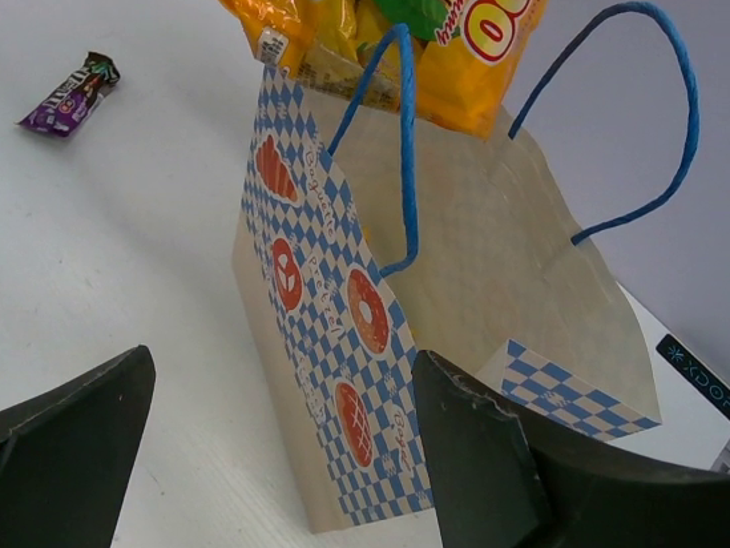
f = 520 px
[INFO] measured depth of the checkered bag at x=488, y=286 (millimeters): 388
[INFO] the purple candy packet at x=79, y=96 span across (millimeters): 43
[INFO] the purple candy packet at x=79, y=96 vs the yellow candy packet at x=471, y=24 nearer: yellow candy packet
